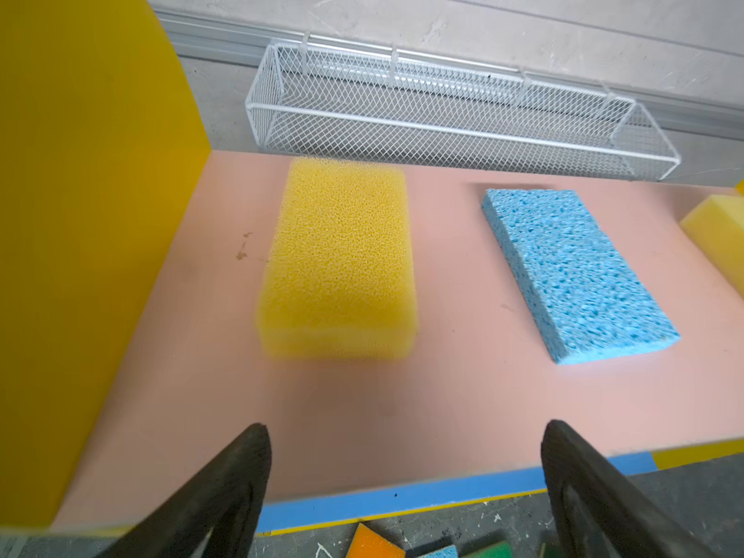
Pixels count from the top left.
To reach the flat light blue sponge at pixel [574, 275], does the thick coarse yellow sponge at pixel [337, 256] need to go left or right, judging by the image? right
Does the width of the thick coarse yellow sponge at pixel [337, 256] exceed 30 mm? Yes or no? yes
